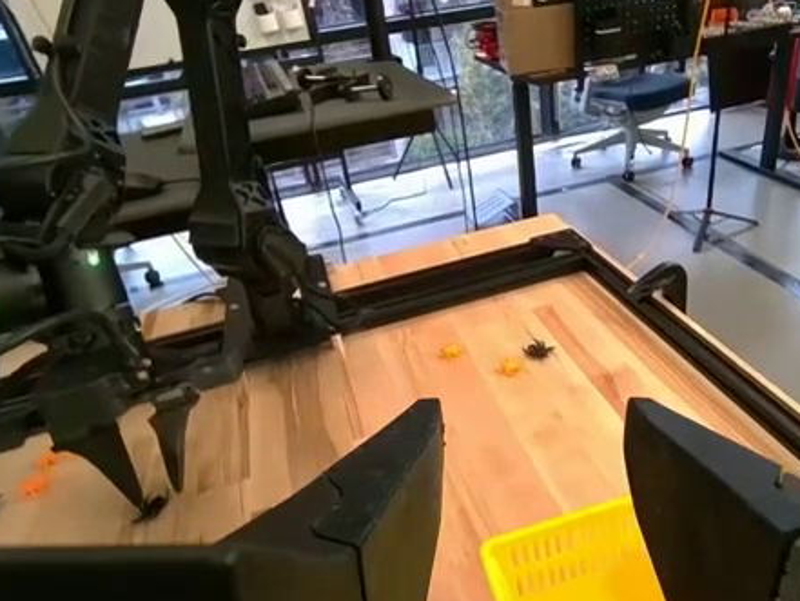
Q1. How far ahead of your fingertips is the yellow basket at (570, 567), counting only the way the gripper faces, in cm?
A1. 19.7 cm

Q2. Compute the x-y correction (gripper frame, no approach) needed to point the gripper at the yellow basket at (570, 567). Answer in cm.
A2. 4.2 cm right, then 22.0 cm down

